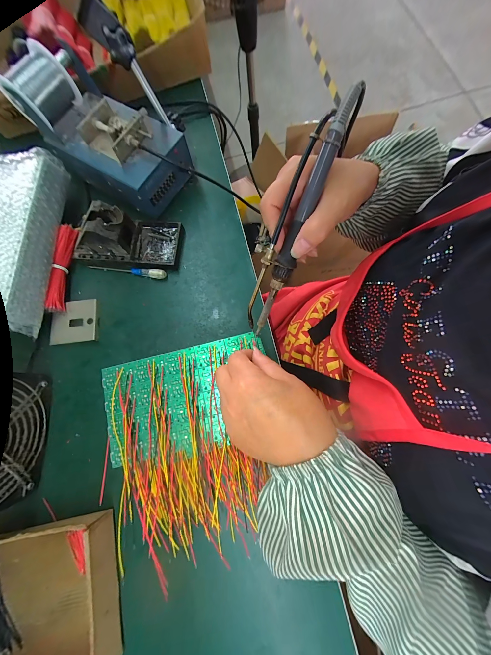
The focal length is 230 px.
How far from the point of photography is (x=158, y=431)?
0.242 metres

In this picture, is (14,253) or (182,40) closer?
(14,253)

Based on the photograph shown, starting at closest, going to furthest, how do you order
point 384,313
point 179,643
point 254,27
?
point 384,313 → point 179,643 → point 254,27

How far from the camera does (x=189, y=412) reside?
0.815 ft

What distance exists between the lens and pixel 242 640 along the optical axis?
0.851ft

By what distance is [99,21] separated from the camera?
0.883ft

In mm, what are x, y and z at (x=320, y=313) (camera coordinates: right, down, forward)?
(118, -23, 372)

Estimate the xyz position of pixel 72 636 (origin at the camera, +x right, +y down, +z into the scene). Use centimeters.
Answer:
(-19.0, 34.0, 25.9)

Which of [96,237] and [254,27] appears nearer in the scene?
[96,237]

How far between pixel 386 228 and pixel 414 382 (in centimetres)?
19.6

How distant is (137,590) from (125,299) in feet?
1.181

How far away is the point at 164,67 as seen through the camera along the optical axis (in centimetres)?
51.8

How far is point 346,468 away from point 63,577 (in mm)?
367

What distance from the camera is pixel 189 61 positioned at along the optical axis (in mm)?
527

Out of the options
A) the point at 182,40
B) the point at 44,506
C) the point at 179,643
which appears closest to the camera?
the point at 179,643

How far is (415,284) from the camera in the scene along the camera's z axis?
0.614ft

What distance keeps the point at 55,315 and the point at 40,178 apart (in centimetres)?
19.2

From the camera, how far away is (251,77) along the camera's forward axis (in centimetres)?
96.0

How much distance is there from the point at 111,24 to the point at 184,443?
476mm

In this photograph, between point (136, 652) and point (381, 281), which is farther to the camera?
point (136, 652)

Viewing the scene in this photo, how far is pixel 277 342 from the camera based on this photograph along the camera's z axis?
44.6 centimetres

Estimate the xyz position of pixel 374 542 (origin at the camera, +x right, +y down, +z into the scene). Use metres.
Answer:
(0.077, 0.129, 0.140)

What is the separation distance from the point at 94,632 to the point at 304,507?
268 mm
